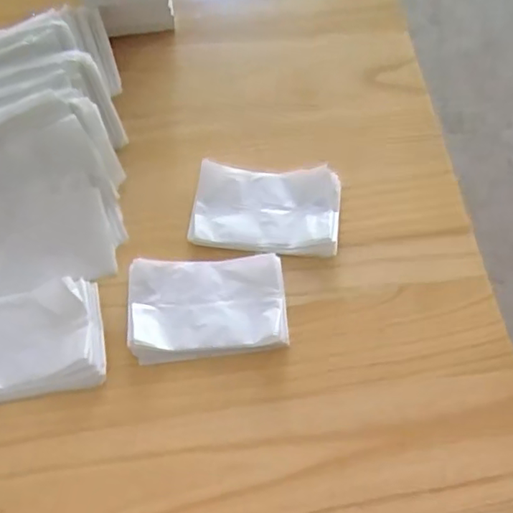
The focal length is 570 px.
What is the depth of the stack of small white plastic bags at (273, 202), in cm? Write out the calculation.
Edges: (192, 206), (340, 214)
Physical size ≈ 13.6 cm
Apparent size = √((340 - 192)² + (214 - 206)²) = 148 px
Depth = focal length × physical size / apparent size = 570 × 13.6 / 148 = 52.4 cm
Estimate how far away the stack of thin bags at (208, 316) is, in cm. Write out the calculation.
Edges: (127, 312), (286, 307)
Physical size ≈ 13.4 cm
Apparent size = √((286 - 127)² + (312 - 307)²) = 159 px
Depth = focal length × physical size / apparent size = 570 × 13.4 / 159 = 48.0 cm
